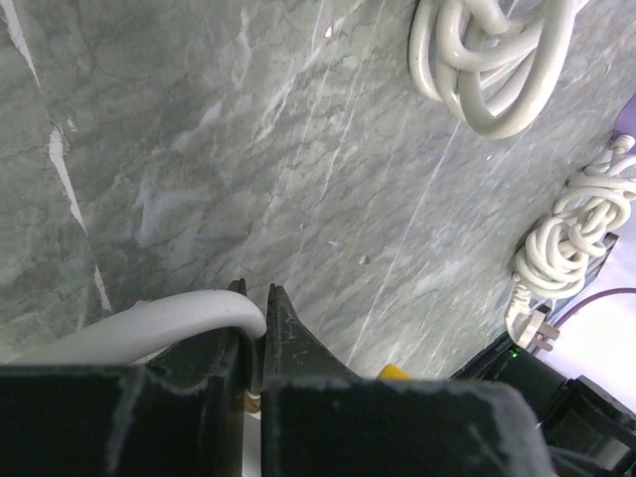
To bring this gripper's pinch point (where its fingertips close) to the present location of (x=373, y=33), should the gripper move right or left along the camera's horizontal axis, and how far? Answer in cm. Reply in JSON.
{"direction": "right", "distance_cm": 3.8}

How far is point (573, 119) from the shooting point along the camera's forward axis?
0.305 m

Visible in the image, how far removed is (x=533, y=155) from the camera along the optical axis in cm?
29.0

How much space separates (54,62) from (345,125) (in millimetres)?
97

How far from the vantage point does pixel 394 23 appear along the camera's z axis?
14.9 centimetres

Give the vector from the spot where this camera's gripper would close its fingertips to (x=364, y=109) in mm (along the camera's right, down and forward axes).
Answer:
(36, -66, 12)

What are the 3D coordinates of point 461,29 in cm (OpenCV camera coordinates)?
(4.6, -6.8, 14.4)

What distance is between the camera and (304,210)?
0.540 feet

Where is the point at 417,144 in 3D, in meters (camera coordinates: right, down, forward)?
(0.044, -0.042, 0.195)

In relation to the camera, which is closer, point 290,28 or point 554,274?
point 290,28

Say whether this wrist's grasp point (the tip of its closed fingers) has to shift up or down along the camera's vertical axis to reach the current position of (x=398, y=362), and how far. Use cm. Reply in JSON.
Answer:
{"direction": "down", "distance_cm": 7.1}

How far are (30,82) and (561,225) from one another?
14.47 inches

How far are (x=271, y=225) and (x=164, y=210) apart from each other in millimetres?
44

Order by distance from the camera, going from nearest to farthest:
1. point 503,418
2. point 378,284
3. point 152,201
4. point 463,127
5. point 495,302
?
1. point 503,418
2. point 152,201
3. point 463,127
4. point 378,284
5. point 495,302

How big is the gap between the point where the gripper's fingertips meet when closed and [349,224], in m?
0.058

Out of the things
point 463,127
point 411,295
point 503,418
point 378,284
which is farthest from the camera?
point 411,295

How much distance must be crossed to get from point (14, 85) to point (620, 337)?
0.833 meters

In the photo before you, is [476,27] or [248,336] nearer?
[248,336]

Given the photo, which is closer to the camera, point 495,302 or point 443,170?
point 443,170

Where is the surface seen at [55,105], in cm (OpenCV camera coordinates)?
(-5.9, -3.0, 9.0)

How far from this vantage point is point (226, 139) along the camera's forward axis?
12.6cm

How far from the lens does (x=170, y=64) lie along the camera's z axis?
104mm

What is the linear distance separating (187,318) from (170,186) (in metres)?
0.047

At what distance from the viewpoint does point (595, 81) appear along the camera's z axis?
0.979 ft

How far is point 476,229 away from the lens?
28.9cm

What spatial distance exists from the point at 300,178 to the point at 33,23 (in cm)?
9.2

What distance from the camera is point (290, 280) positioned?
0.181 meters
